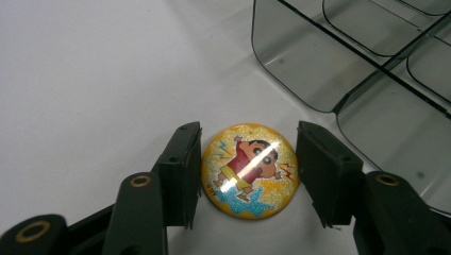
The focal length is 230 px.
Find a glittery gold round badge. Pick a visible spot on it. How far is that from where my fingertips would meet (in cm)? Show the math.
Where the fingertips would meet: pixel (245, 142), depth ≈ 11.4 cm
Glittery gold round badge: pixel (249, 162), depth ≈ 8.9 cm
Forward = object depth - fingertip depth = 8.9 - 11.4 = -2.5 cm
Right of the fingertips ≈ -0.1 cm
Down from the fingertips ≈ 0.6 cm
Distance = sqrt(forward^2 + right^2 + down^2) = sqrt((-2.5)^2 + (-0.1)^2 + 0.6^2) = 2.6 cm
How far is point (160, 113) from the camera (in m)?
0.123
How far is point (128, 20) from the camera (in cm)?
15.9
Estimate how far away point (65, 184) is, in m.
0.106
